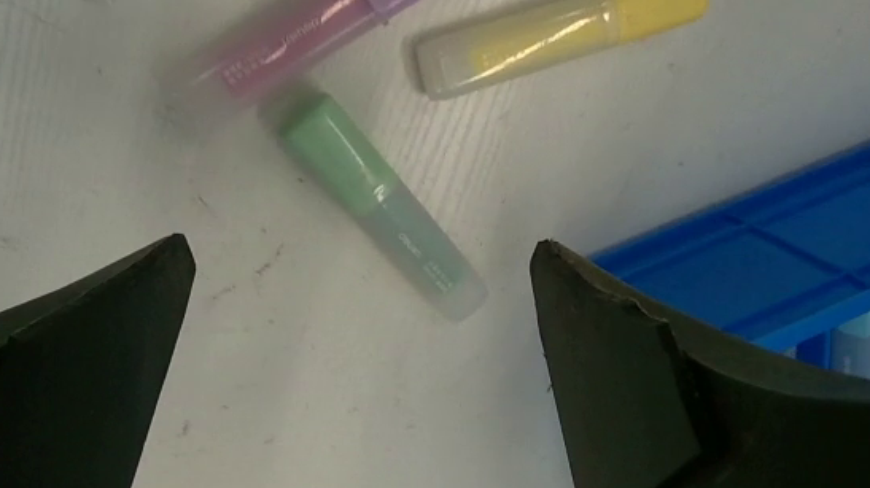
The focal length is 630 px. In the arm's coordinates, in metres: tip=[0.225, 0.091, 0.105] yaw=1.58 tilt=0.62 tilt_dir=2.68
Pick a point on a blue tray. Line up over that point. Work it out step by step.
Blue tray: at (786, 261)
Where the gripper would land: (299, 151)
Gap right in the picture ≈ 0.192 m
Gap up in the picture ≈ -0.052 m
Picture right, in the arm's axes = (cos(yaw), sin(yaw)) = (cos(1.58), sin(1.58)) = (-0.009, 1.000)
Picture up, in the arm's axes = (-sin(yaw), cos(yaw)) = (-1.000, -0.009)
Move = gap right * picture right + gap up * picture up = 0.192 * (-0.009, 1.000) + (-0.052) * (-1.000, -0.009) = (0.050, 0.192) m
Goal = tip + move = (0.225, 0.091) + (0.050, 0.192) = (0.275, 0.283) m
Distance to move = sqrt(0.050^2 + 0.192^2) = 0.198 m
Lined up before moving (within 0.02 m)? 0.198 >= 0.02, so no
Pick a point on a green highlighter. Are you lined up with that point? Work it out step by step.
Green highlighter: at (323, 137)
Where the gripper would land: (299, 151)
Gap right in the picture ≈ 0.009 m
Gap up in the picture ≈ 0.004 m
Picture right, in the arm's axes = (cos(yaw), sin(yaw)) = (cos(1.58), sin(1.58)) = (-0.009, 1.000)
Picture up, in the arm's axes = (-sin(yaw), cos(yaw)) = (-1.000, -0.009)
Move = gap right * picture right + gap up * picture up = 0.009 * (-0.009, 1.000) + 0.004 * (-1.000, -0.009) = (-0.004, 0.009) m
Goal = tip + move = (0.225, 0.091) + (-0.004, 0.009) = (0.221, 0.100) m
Distance to move = sqrt((-0.004)^2 + 0.009^2) = 0.010 m
Lined up (within 0.02 m)? 0.010 < 0.02, so yes
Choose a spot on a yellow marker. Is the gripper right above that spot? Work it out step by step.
Yellow marker: at (465, 61)
Where the gripper would land: (299, 151)
Gap right in the picture ≈ 0.063 m
Gap up in the picture ≈ 0.028 m
Picture right, in the arm's axes = (cos(yaw), sin(yaw)) = (cos(1.58), sin(1.58)) = (-0.009, 1.000)
Picture up, in the arm's axes = (-sin(yaw), cos(yaw)) = (-1.000, -0.009)
Move = gap right * picture right + gap up * picture up = 0.063 * (-0.009, 1.000) + 0.028 * (-1.000, -0.009) = (-0.029, 0.063) m
Goal = tip + move = (0.225, 0.091) + (-0.029, 0.063) = (0.196, 0.154) m
Distance to move = sqrt((-0.029)^2 + 0.063^2) = 0.069 m
Lined up (within 0.02 m)? 0.069 >= 0.02, so no
